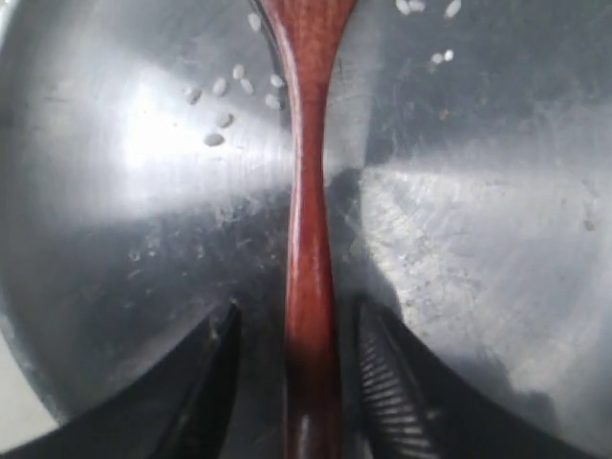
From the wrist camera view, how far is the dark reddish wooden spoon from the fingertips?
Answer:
7.8 cm
